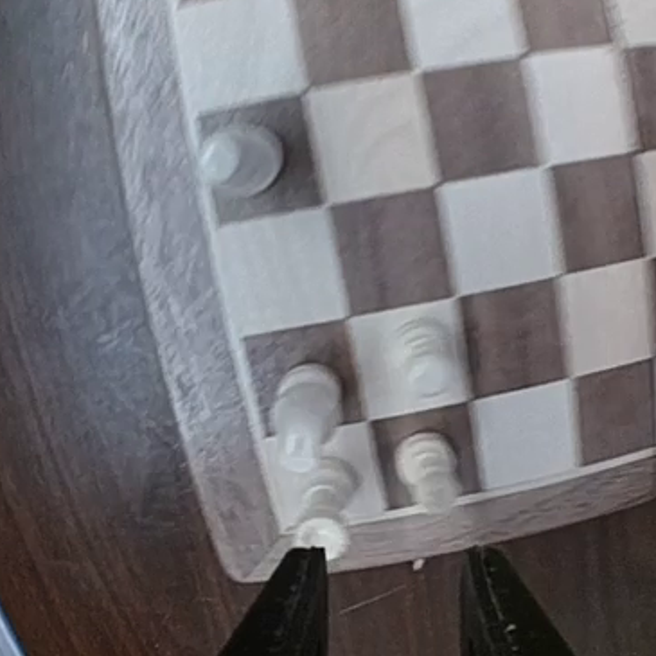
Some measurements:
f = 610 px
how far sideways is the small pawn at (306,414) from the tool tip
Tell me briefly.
Approximately 2 centimetres to the left.

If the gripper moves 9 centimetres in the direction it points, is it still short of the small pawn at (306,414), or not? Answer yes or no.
no

